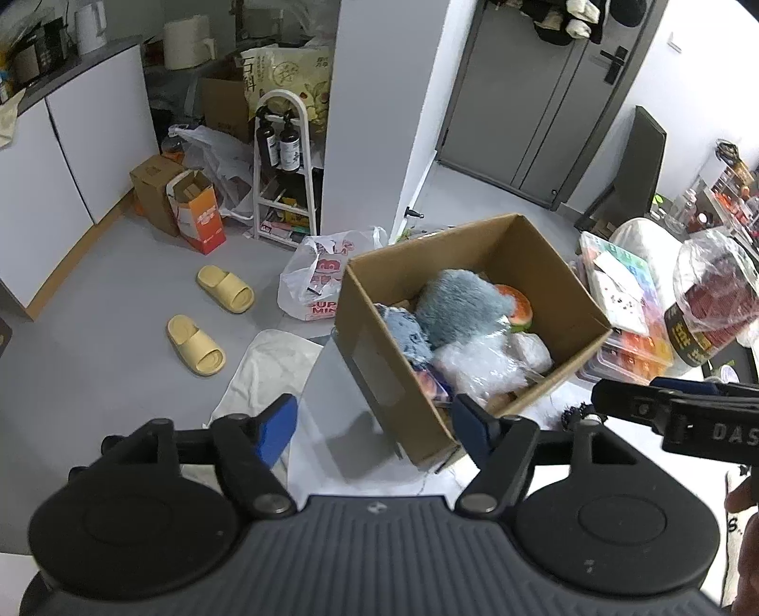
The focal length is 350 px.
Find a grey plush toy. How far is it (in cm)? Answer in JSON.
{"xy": [459, 306], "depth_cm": 27.5}
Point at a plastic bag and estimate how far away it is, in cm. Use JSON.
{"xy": [312, 276], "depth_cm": 95.8}
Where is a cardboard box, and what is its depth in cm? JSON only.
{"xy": [190, 193], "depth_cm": 104.0}
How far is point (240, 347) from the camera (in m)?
1.048
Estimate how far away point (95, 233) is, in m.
1.149
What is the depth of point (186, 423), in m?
0.894
